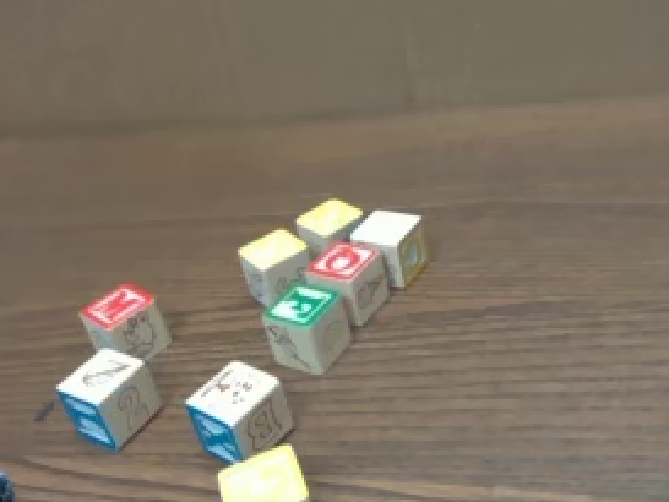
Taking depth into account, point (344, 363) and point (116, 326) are 117 millimeters apart.
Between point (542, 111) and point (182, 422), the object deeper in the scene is point (542, 111).
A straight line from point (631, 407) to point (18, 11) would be 618 millimeters long.
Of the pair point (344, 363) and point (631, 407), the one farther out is point (344, 363).
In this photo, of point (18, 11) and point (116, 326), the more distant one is point (18, 11).
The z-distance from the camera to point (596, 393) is 338 millimeters.
